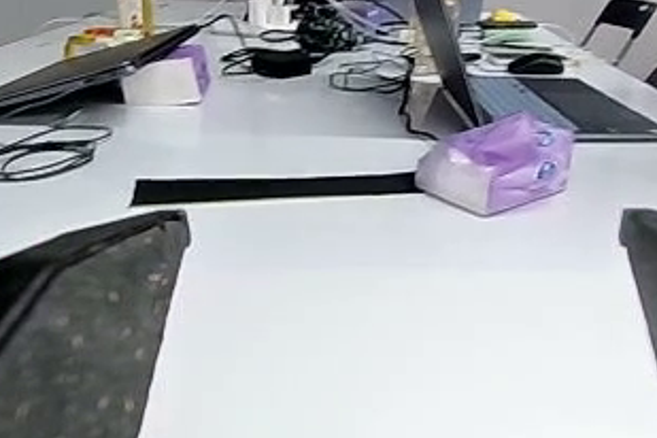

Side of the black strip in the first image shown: left.
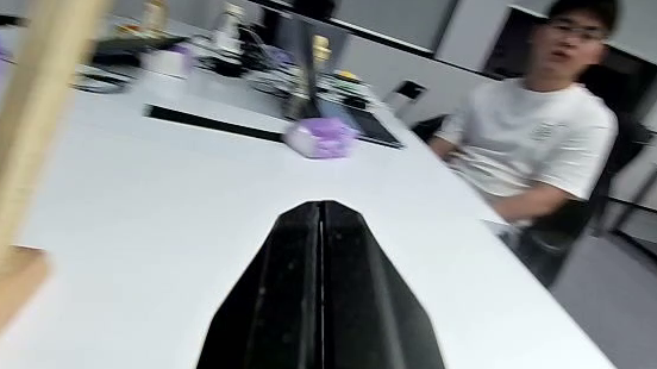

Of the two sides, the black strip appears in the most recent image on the left.
